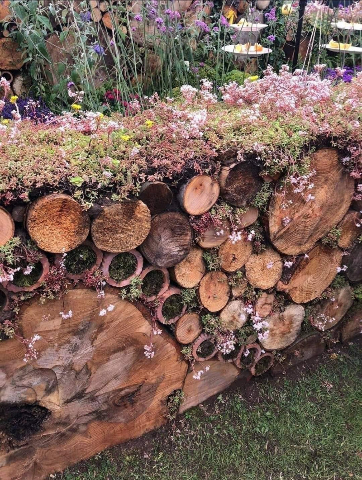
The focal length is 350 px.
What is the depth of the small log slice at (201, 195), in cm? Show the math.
Edges: (177, 195), (219, 195)
True size ~ 19.6 cm
Size in the image = 219 - 177 = 42 px
Distance = focal length * true size / size in the image = 350 * 19.6 / 42 = 163.3 cm
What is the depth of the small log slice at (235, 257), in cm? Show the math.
Edges: (229, 238), (229, 272)
True size ~ 19.0 cm
Size in the image = 272 - 238 = 34 px
Distance = focal length * true size / size in the image = 350 * 19.0 / 34 = 195.6 cm
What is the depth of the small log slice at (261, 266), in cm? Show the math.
Edges: (267, 247), (267, 289)
True size ~ 24.8 cm
Size in the image = 289 - 247 = 42 px
Distance = focal length * true size / size in the image = 350 * 24.8 / 42 = 206.7 cm
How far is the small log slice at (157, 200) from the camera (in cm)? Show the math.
Edges: (138, 198), (173, 198)
True size ~ 15.2 cm
Size in the image = 173 - 138 = 35 px
Distance = focal length * true size / size in the image = 350 * 15.2 / 35 = 152.0 cm
